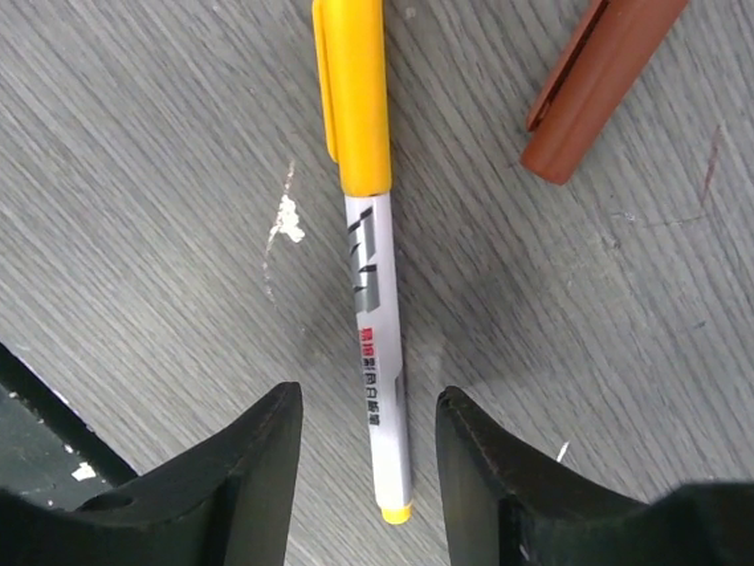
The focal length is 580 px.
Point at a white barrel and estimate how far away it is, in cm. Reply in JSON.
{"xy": [378, 345], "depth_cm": 14.0}
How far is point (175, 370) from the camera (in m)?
0.17
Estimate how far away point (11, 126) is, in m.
0.14
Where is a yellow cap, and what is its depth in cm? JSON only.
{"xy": [354, 93], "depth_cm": 11.3}
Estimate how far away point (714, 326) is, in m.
0.14
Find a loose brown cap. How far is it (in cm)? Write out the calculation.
Location: (598, 85)
Endpoints: (562, 54), (624, 96)
Apparent size = sqrt((624 - 562)**2 + (96 - 54)**2) = 75 px
Actual size ~ 1.4 cm
Distance from the camera = focal length * actual size / apparent size = 580 * 1.4 / 75 = 10.8 cm
